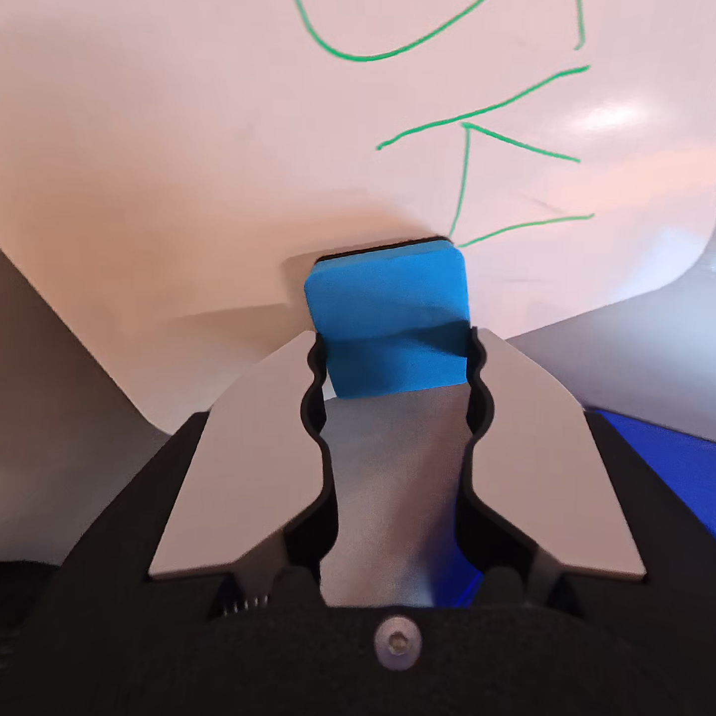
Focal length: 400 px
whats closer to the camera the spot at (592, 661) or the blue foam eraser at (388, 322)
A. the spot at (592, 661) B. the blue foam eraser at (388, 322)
A
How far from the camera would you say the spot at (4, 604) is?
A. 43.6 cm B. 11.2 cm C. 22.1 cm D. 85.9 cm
C
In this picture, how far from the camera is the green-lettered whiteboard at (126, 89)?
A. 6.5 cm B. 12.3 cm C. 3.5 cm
B
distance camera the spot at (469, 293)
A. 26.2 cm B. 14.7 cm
B
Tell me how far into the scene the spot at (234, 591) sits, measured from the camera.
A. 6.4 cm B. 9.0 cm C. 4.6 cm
A
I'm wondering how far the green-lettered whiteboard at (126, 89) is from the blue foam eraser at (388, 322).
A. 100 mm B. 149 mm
A
